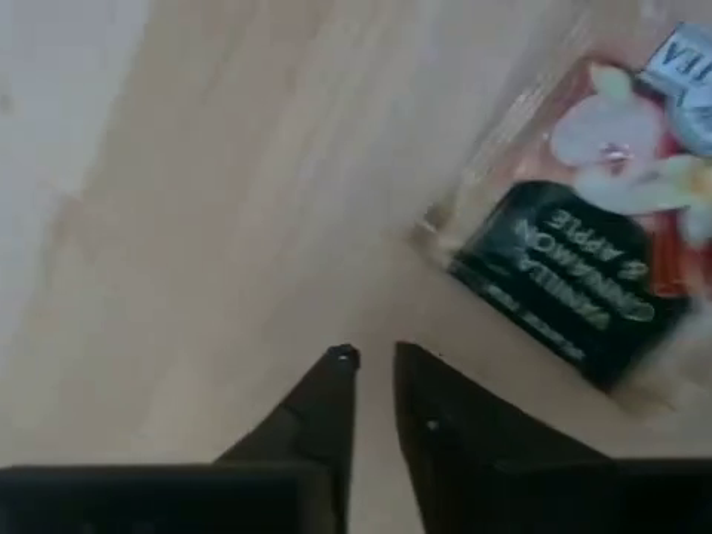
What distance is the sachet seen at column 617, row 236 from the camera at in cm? Roughly 10.2 cm.
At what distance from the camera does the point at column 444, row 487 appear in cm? Roughly 7.3 cm.
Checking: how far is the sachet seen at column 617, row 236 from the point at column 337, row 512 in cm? Roughly 7.9 cm.
